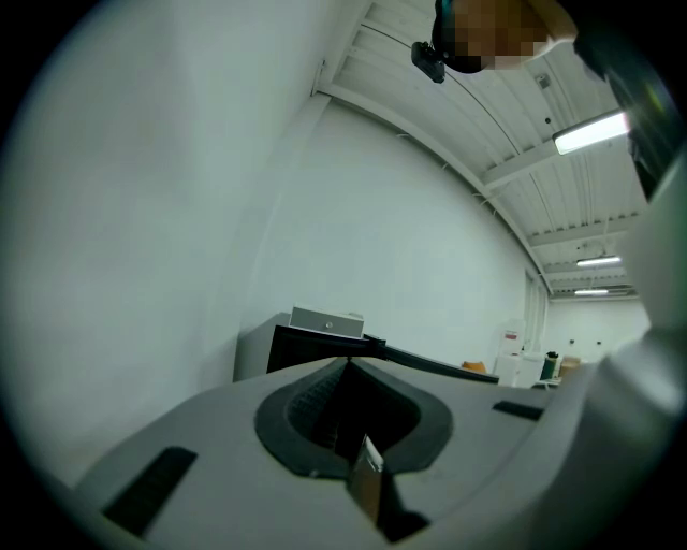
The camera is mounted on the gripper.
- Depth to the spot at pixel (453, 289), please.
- In camera coordinates, the spot at pixel (453, 289) has a depth of 1223 mm.
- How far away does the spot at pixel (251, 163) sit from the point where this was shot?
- Along the camera's viewing axis, the spot at pixel (251, 163) is 621 mm out.
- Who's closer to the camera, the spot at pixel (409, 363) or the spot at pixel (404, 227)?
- The nearer to the camera, of the spot at pixel (409, 363) and the spot at pixel (404, 227), is the spot at pixel (409, 363).
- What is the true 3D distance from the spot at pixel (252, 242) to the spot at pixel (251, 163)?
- The distance of the spot at pixel (252, 242) from the spot at pixel (251, 163) is about 384 mm.
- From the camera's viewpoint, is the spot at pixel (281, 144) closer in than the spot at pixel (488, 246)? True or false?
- true
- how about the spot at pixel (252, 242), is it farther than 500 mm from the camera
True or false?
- true
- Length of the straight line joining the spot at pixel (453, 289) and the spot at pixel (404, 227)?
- Taking depth into account, the spot at pixel (453, 289) and the spot at pixel (404, 227) are 699 mm apart.
